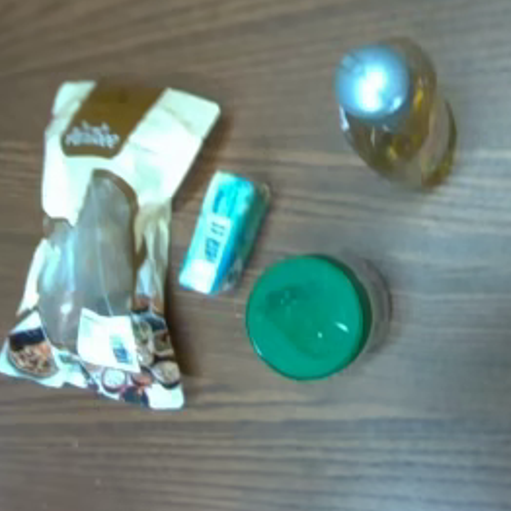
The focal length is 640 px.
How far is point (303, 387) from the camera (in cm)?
41.3
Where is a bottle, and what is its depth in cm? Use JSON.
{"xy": [398, 123], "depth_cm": 27.4}
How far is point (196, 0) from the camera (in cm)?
47.5
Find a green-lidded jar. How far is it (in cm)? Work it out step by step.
Location: (320, 307)
Edge pixels: (317, 256), (317, 379)
Size in pixels = 379 - 256 = 123 px
True size ≈ 6.3 cm
Distance from the camera = focal length · true size / size in pixels = 640 · 6.3 / 123 = 32.8 cm
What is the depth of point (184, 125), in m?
0.423
